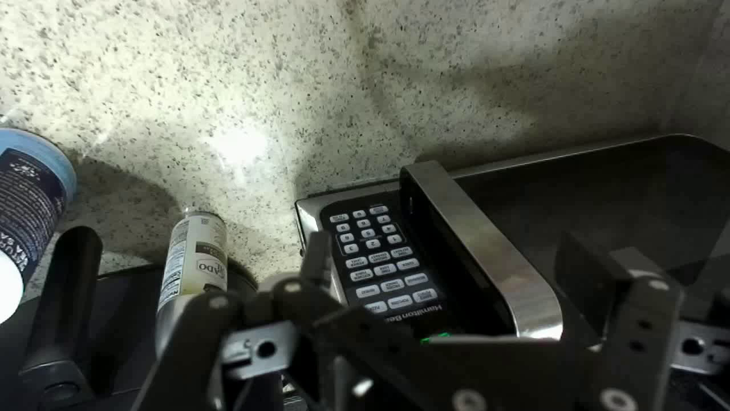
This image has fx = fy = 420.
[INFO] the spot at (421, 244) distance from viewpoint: 0.342 m
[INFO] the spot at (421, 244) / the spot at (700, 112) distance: 0.425 m
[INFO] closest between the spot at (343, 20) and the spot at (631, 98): the spot at (343, 20)
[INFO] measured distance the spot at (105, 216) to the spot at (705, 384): 0.437 m
